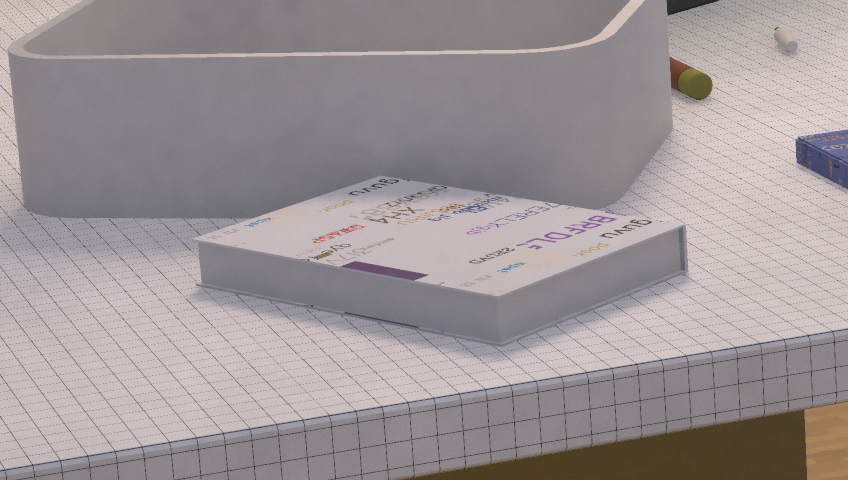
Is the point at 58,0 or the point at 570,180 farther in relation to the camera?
the point at 58,0

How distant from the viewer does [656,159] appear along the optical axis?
156.5 cm

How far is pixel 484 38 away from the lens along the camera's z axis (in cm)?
165.9

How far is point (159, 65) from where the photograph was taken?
150.4 cm

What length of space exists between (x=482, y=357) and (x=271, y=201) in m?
0.247

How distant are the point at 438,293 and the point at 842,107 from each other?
388 mm

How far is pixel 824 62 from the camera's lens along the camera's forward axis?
1736 mm

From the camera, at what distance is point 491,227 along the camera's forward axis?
4.563 ft

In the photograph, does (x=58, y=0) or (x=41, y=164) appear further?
(x=58, y=0)

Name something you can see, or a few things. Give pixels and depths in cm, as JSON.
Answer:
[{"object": "book", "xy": [442, 258], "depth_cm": 135.0}]

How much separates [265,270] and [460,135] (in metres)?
0.138

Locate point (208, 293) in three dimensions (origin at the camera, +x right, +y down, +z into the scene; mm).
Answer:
(-90, 22, 1399)

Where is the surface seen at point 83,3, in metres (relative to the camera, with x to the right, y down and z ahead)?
(-0.167, -0.116, 1.638)

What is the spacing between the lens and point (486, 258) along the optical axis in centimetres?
134.6

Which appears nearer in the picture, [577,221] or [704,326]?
[704,326]

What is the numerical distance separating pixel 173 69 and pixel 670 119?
10.10 inches

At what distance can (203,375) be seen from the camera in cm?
129.0

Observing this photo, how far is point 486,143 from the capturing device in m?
1.475
